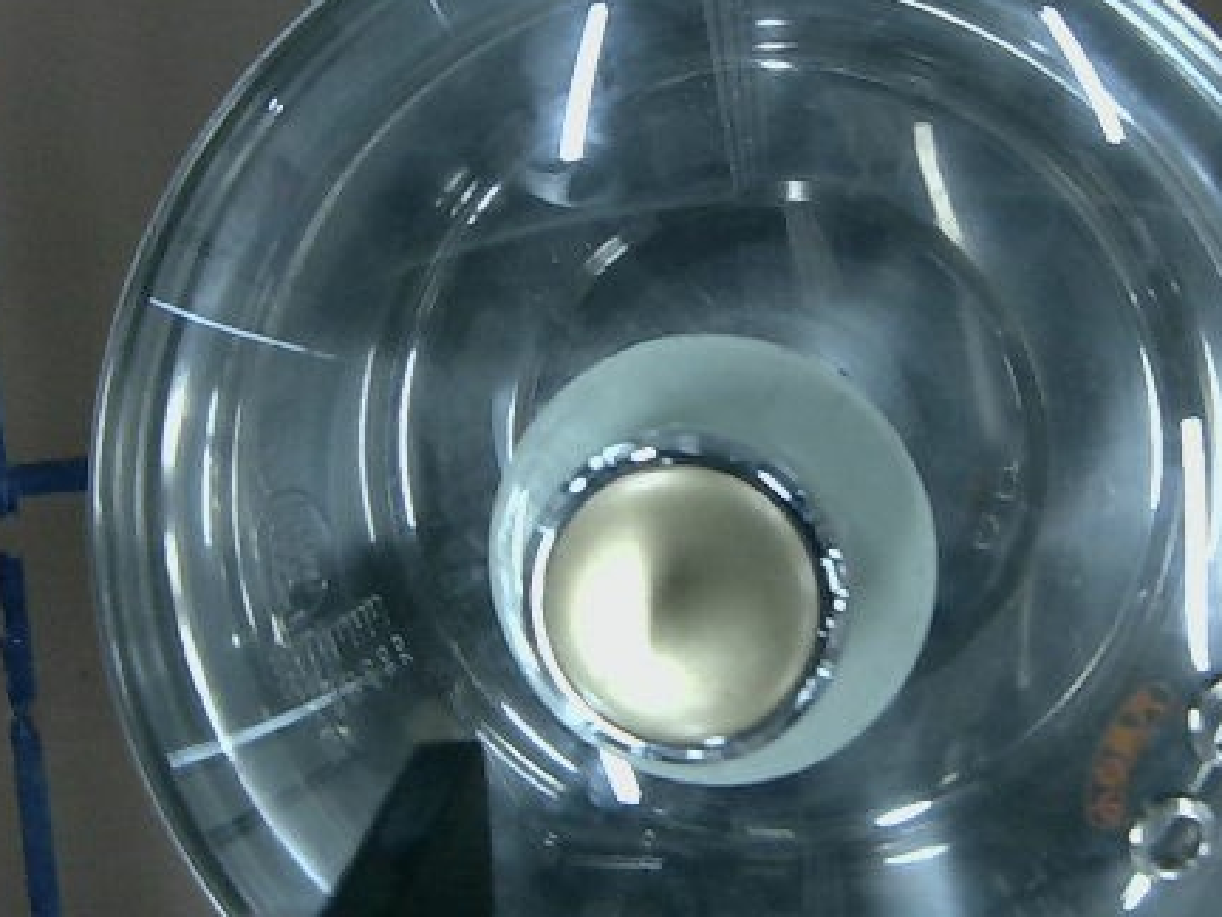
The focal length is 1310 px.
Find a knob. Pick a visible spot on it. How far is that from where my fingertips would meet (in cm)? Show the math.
Where the fingertips would meet: at (880, 769), depth ≈ 16.0 cm
Knob: at (685, 607), depth ≈ 17.5 cm
Forward = object depth - fingertip depth = 17.5 - 16.0 = 1.5 cm
Right of the fingertips ≈ -2.5 cm
Down from the fingertips ≈ -1.6 cm
Total distance = √(forward² + right² + down²) = √(1.5² + (-2.5)² + (-1.6)²) = 3.3 cm
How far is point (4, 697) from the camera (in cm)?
39.3
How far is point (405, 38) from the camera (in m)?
0.251
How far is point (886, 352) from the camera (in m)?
0.319
